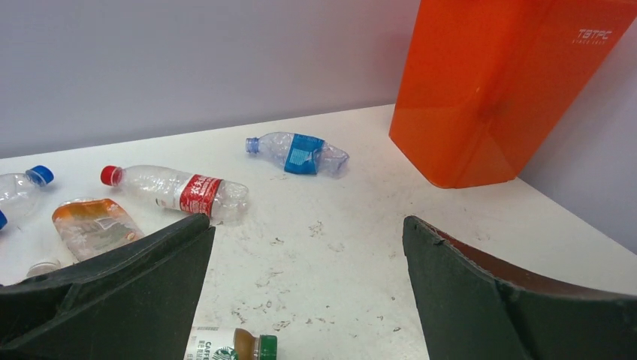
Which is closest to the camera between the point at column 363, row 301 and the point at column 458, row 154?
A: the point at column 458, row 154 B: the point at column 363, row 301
B
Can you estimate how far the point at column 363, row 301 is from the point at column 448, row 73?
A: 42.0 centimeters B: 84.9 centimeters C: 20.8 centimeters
A
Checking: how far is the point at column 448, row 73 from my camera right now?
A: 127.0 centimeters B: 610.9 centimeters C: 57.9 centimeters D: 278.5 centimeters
C
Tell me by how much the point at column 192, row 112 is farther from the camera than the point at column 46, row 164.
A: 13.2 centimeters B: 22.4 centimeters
A
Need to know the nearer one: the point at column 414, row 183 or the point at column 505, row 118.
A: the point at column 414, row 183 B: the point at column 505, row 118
B
